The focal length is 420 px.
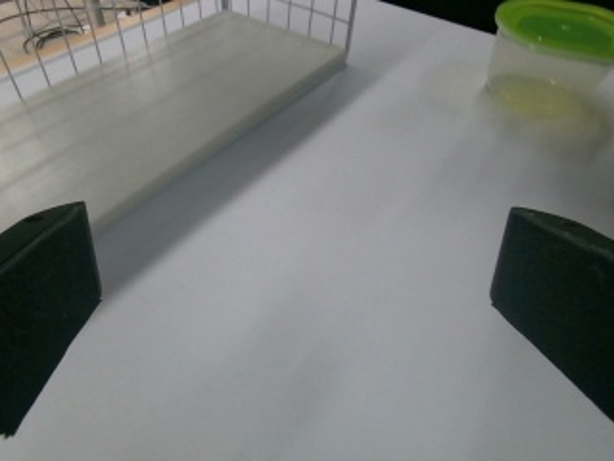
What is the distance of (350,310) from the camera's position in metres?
0.225

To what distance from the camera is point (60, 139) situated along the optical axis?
10.81 inches

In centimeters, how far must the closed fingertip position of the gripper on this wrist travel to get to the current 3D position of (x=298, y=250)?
13.7

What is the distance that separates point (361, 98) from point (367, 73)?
4.7 centimetres

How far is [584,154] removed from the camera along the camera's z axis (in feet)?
1.133

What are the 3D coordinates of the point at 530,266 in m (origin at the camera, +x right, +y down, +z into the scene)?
(0.037, 0.006, 0.073)

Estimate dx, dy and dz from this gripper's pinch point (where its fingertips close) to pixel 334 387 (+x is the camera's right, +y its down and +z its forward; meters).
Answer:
(0.014, 0.071, 0.084)

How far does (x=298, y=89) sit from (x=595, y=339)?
31.9 centimetres

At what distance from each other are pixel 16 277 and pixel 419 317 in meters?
0.199

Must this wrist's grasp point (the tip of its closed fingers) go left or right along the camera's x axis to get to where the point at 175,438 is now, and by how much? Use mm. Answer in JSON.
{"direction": "left", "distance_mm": 55}

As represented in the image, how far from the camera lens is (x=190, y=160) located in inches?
10.74

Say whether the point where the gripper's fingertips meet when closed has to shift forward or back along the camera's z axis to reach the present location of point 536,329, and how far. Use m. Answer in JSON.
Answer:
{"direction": "back", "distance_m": 0.036}

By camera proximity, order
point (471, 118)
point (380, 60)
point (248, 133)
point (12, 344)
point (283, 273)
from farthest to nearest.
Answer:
point (380, 60) → point (471, 118) → point (248, 133) → point (283, 273) → point (12, 344)

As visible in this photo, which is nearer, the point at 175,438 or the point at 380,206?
the point at 175,438

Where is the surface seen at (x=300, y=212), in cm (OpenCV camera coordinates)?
(-0.5, -1.2, 27.0)

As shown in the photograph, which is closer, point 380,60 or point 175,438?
point 175,438

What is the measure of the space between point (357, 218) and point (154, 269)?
130 millimetres

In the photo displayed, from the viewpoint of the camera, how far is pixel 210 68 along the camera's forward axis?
36.0cm

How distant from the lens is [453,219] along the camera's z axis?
28.1cm

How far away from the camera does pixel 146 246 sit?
0.781 feet

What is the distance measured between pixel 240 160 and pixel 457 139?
0.174 metres

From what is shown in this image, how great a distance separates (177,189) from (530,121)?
0.299m

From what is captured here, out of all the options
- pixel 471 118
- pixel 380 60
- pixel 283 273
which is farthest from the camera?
pixel 380 60

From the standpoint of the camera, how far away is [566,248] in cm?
6.7

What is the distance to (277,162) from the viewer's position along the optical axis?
11.89 inches

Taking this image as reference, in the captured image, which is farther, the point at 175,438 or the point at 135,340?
the point at 135,340

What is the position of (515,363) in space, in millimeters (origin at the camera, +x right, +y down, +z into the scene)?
(102, 66, 216)
